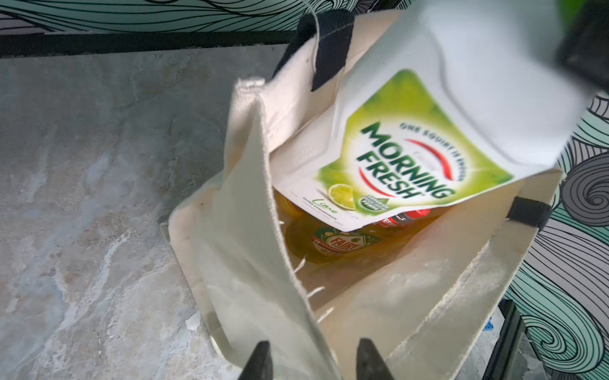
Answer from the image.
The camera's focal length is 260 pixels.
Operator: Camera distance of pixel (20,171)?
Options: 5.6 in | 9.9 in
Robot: 9.9 in
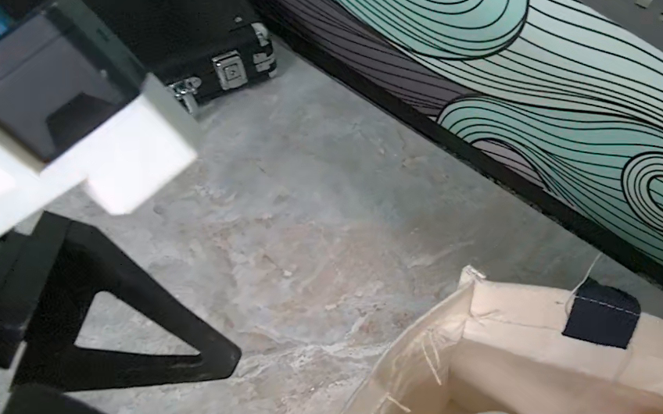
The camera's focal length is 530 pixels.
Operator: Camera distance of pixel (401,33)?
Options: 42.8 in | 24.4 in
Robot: 24.4 in
